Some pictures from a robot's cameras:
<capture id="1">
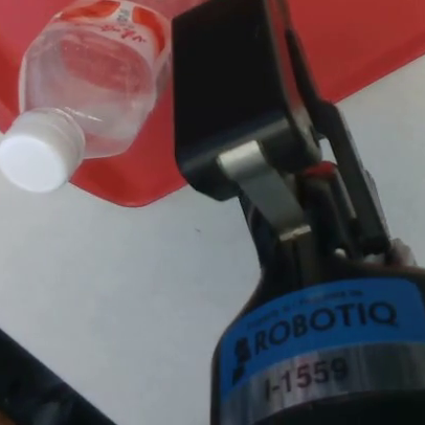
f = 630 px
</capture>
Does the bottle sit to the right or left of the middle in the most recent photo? Left.
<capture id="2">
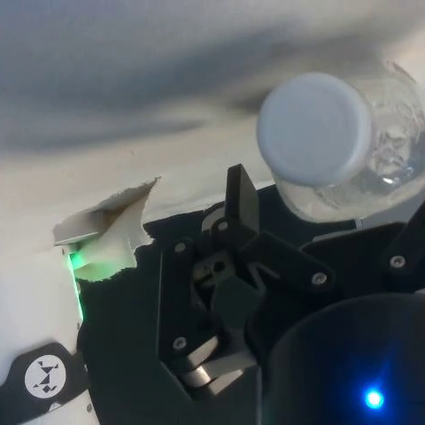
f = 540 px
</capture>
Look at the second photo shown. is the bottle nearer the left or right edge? Right.
